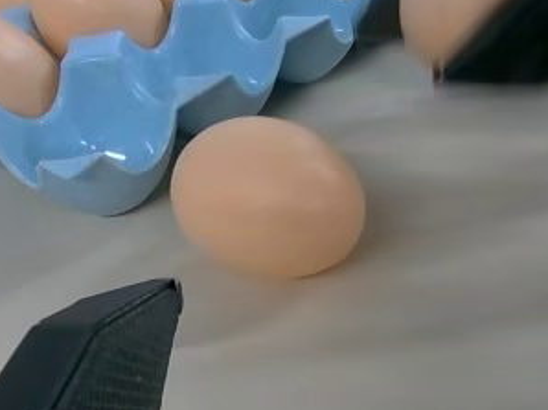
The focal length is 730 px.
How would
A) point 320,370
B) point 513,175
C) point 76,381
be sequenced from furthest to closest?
point 513,175
point 320,370
point 76,381

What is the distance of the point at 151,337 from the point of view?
9.2 centimetres

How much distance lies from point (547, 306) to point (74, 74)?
152mm

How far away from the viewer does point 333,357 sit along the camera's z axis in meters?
0.169

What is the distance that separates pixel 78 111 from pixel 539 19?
13.6cm

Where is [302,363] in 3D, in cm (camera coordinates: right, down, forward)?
(0.7, 3.7, 17.0)

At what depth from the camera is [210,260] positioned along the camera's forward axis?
210mm

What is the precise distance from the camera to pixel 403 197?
0.219m

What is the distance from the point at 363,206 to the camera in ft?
0.617

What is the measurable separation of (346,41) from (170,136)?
8.3 centimetres

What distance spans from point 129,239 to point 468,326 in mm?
106

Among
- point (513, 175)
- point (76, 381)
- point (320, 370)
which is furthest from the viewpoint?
point (513, 175)

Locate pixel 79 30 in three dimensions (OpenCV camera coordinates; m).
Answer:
(-0.061, -0.055, 0.246)

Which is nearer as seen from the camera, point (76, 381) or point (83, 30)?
point (76, 381)

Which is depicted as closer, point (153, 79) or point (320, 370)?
point (320, 370)

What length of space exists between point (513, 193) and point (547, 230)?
0.065ft

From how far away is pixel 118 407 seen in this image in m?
0.080

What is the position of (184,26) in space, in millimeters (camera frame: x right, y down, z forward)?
(-29, -60, 254)

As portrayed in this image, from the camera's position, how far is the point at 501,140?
0.239 meters

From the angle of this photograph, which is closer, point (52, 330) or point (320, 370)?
point (52, 330)

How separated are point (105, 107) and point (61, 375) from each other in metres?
0.170

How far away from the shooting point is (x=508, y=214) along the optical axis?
0.205 metres

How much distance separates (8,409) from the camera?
6.7cm
